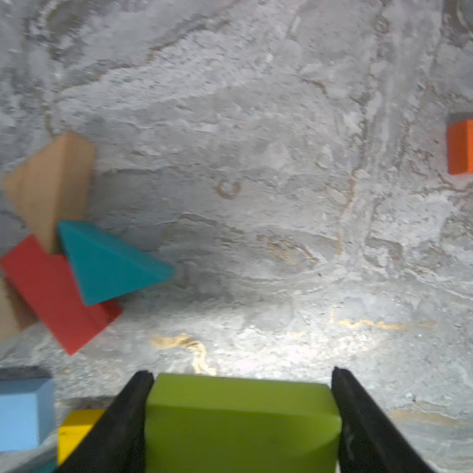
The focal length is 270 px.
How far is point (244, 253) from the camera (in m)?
0.166
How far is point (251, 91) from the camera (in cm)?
16.5
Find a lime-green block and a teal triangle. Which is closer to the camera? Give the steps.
Lime-green block: pixel (234, 433), depth ≈ 7.5 cm
Teal triangle: pixel (114, 270), depth ≈ 13.5 cm
Compare the depths: 7.5 < 13.5
Closer: lime-green block
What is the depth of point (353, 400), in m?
0.078
